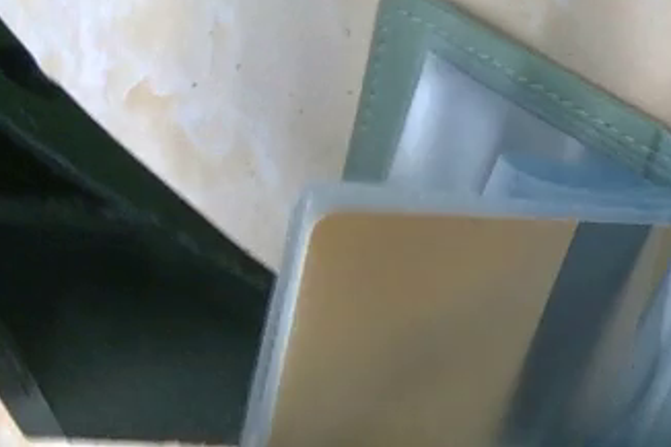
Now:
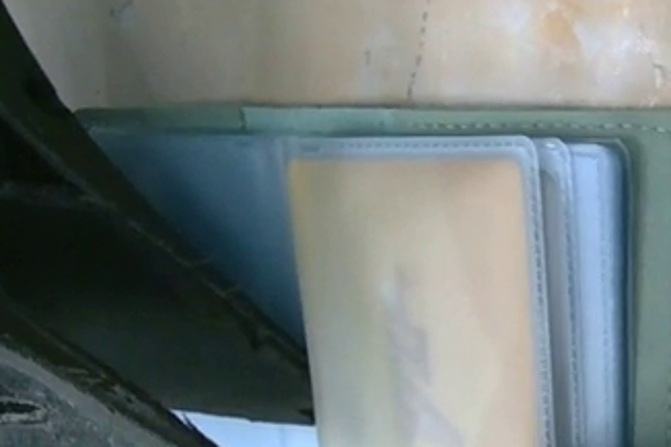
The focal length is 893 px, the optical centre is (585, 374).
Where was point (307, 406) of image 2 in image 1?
out of view
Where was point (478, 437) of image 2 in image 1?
out of view
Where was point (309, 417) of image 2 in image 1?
out of view
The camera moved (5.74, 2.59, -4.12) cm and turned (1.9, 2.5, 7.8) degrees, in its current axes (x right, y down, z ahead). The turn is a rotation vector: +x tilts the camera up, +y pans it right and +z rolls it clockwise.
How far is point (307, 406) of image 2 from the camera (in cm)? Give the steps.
Same point in image 1: out of view, so can't triangulate
Estimated depth: about 18.3 cm
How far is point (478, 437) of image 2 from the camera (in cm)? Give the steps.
Same point in image 1: out of view, so can't triangulate
Estimated depth: about 15.7 cm
